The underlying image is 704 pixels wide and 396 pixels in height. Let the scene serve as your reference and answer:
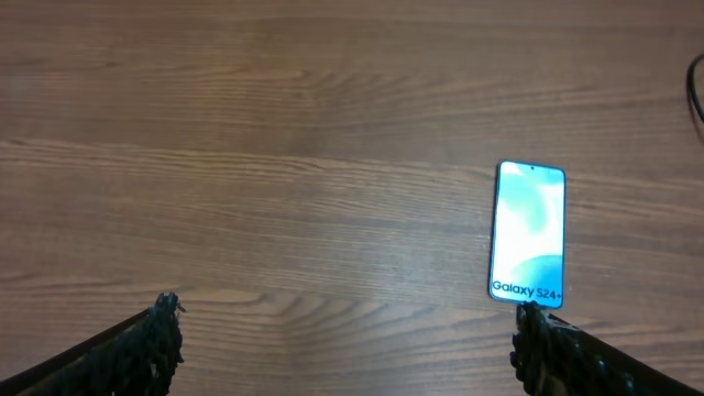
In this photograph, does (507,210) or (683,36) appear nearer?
(507,210)

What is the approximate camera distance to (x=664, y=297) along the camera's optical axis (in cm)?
37.4

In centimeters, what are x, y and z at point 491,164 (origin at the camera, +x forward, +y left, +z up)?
(42.4, -16.4, 4.0)

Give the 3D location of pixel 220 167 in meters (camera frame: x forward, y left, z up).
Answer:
(0.436, 0.161, 0.038)

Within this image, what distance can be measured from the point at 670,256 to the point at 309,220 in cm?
39.8

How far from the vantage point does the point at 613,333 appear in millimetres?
366

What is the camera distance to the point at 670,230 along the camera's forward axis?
39.3 centimetres

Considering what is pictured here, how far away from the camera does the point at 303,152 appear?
43.7cm

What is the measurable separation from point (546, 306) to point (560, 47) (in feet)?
1.094

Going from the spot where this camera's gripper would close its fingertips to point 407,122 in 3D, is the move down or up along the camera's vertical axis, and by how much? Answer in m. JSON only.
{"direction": "up", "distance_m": 0.128}

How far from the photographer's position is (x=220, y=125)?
452 mm

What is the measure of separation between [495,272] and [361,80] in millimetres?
283

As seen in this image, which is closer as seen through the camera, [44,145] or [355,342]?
[355,342]

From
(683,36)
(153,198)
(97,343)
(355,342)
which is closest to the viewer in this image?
(97,343)

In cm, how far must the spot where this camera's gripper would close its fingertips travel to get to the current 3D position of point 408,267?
30.7

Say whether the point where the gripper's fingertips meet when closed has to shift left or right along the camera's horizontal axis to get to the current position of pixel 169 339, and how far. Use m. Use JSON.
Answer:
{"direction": "left", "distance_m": 0.046}

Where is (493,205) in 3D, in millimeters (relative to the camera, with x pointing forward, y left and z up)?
(409, -161, -8)

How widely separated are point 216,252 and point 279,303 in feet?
0.309

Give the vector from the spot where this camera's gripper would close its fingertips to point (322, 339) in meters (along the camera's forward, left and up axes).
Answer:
(0.280, 0.031, -0.114)

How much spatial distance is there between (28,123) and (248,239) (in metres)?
0.343

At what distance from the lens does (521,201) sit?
40.3cm

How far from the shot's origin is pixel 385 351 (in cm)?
36.9

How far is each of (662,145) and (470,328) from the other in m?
0.321

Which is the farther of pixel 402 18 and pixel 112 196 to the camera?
pixel 402 18

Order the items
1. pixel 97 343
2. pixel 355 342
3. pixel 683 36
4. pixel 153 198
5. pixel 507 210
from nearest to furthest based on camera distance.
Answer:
pixel 97 343 → pixel 355 342 → pixel 507 210 → pixel 153 198 → pixel 683 36

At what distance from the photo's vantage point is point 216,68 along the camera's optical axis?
477 mm

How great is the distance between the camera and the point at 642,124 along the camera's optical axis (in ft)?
1.414
